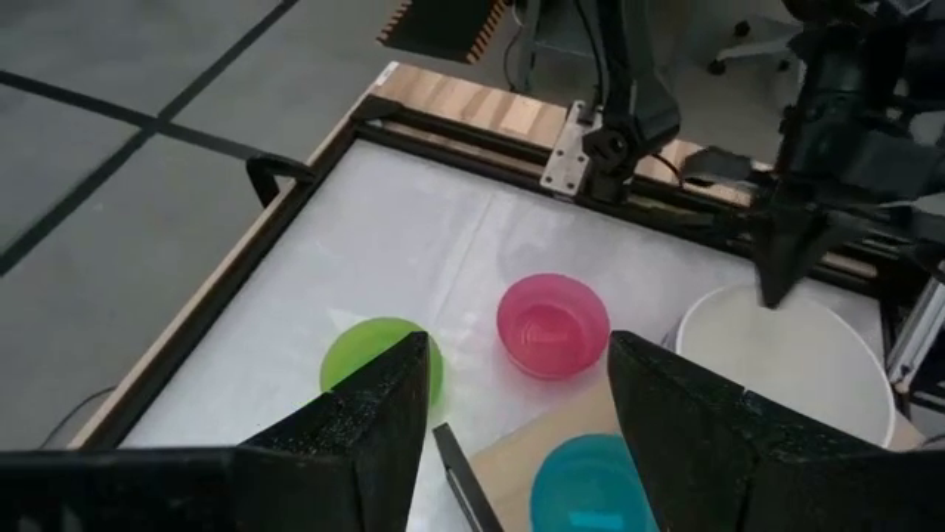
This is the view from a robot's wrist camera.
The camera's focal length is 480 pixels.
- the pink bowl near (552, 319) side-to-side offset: Right: 0.075 m.
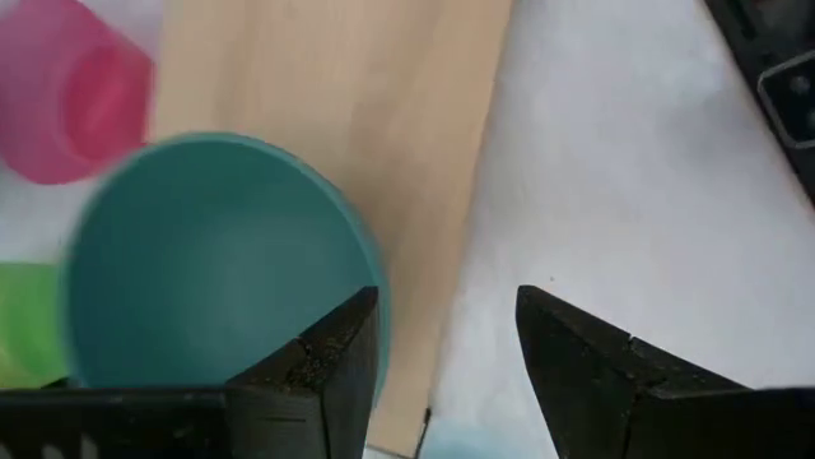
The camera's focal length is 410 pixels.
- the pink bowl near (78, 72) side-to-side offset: Left: 0.246 m.
